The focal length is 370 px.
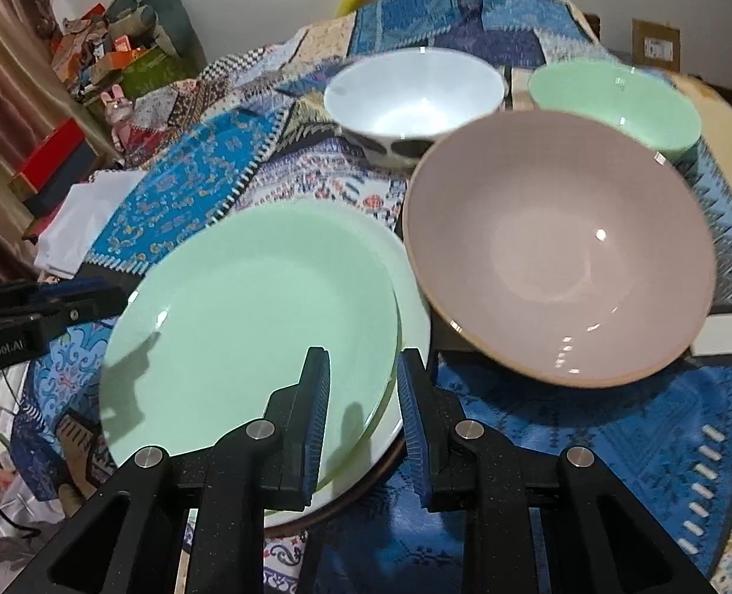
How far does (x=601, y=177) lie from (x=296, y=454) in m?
0.208

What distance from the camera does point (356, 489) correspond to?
0.135 m

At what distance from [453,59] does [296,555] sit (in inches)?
14.80

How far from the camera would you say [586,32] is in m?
0.450

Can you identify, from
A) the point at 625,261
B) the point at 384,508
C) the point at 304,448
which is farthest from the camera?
the point at 625,261

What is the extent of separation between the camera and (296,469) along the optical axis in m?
0.072

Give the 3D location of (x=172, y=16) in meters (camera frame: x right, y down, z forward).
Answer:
(-0.890, -1.268, 1.137)

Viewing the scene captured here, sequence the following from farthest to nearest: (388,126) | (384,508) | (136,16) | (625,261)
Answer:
(136,16) → (388,126) → (625,261) → (384,508)

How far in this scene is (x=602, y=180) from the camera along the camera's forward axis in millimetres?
174

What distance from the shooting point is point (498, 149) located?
188 millimetres

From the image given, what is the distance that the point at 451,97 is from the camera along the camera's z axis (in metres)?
0.290

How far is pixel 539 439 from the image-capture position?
0.139 metres

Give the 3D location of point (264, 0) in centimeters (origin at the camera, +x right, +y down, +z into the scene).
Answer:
(-44.9, -130.5, 119.0)

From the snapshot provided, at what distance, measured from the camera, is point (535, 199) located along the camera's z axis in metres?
0.200

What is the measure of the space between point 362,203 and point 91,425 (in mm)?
255

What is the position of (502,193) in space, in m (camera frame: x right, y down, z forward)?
(0.081, -0.060, 0.200)

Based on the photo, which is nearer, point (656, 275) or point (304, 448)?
point (304, 448)

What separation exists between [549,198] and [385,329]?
0.130 m

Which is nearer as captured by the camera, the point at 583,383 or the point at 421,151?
the point at 583,383

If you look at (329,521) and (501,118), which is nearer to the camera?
(329,521)

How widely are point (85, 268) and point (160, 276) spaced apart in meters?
0.194

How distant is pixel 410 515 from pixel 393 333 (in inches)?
3.14

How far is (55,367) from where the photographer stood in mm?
252
